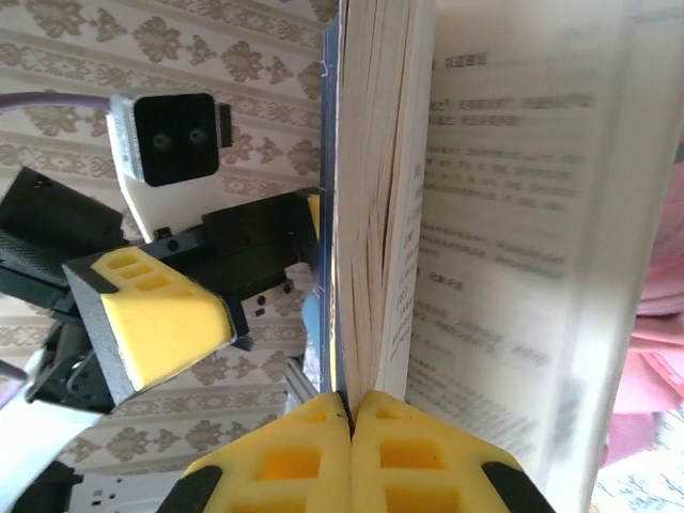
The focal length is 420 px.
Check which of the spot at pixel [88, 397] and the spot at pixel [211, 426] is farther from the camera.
The spot at pixel [211, 426] is the more distant one.
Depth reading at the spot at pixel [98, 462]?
Somewhere near 0.724 metres.
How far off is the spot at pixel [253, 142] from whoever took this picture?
Maybe 0.753 metres.
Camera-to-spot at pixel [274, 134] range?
0.764 metres from the camera.
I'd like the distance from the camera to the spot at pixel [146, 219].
The depth is 0.208 metres.
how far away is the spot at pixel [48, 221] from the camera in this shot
The depth is 0.222 metres.
